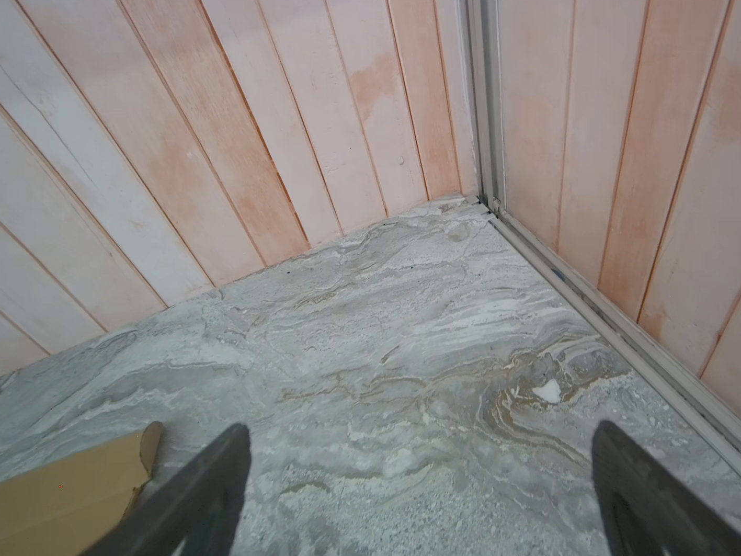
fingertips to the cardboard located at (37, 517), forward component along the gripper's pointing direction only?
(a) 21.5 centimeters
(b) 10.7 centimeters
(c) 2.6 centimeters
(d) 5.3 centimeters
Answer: b
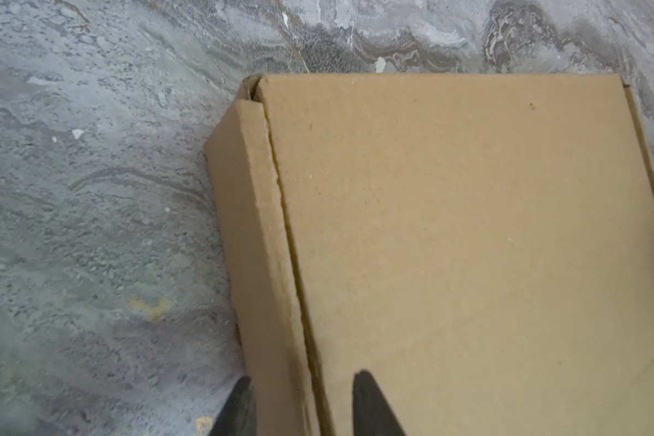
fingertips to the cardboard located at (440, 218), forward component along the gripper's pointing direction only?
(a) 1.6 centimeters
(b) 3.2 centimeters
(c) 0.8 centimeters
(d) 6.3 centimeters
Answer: d
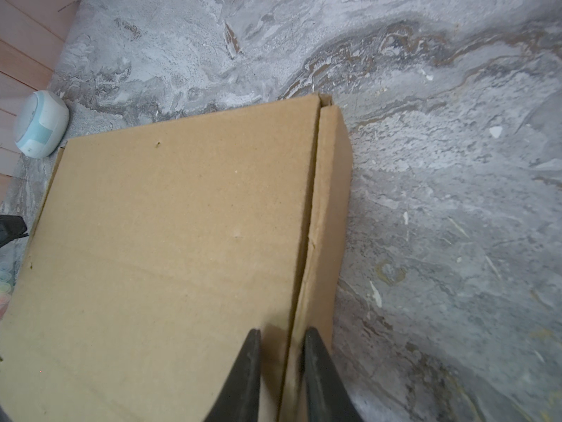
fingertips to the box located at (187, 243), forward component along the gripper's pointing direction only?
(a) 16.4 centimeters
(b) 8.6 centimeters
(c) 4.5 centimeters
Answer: c
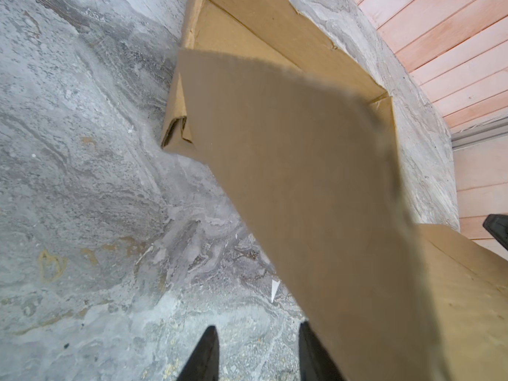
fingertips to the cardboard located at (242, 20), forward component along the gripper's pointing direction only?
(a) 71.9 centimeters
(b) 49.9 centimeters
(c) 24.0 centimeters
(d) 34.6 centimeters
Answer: c
